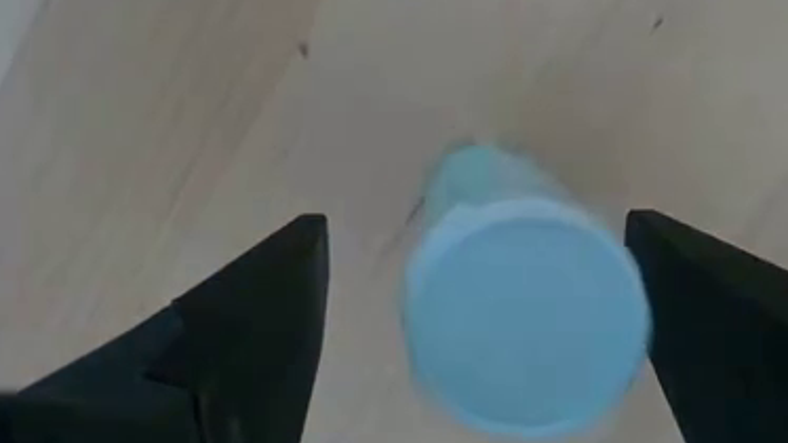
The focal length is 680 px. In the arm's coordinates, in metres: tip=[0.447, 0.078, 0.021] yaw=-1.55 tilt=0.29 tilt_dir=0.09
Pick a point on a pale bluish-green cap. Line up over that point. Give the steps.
Pale bluish-green cap: pixel (525, 311)
Going straight down, the gripper lands at: (484, 247)
Error right in the image ≈ 0.002 m
Error up in the image ≈ 0.002 m
Image right, in the arm's axes = (cos(yaw), sin(yaw)) = (cos(-1.55), sin(-1.55)) = (0.021, -1.000)
Image up, in the arm's axes = (-sin(yaw), cos(yaw)) = (1.000, 0.021)
Move = error right × image right + error up × image up = 0.002 × (0.021, -1.000) + 0.002 × (1.000, 0.021) = (0.002, -0.002) m
Target = tip + move = (0.447, 0.078) + (0.002, -0.002) = (0.449, 0.076) m
Length of the move = √(0.002² + (-0.002)²) = 0.003 m
Lined up before the move (within 0.02 m)? 0.003 < 0.02, so yes
